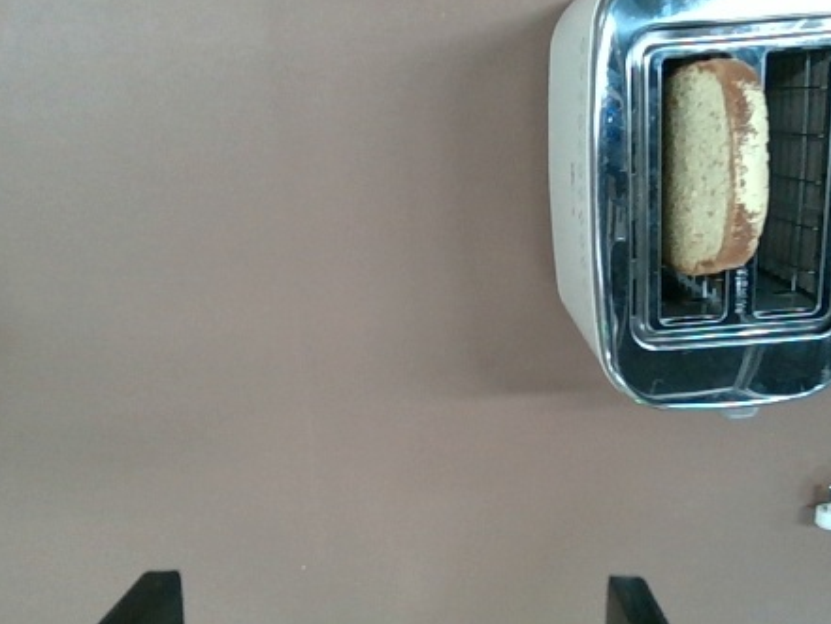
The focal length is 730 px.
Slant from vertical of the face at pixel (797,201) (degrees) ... 10
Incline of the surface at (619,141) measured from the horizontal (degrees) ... 8
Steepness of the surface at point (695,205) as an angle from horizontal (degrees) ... 77
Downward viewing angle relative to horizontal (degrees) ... 74
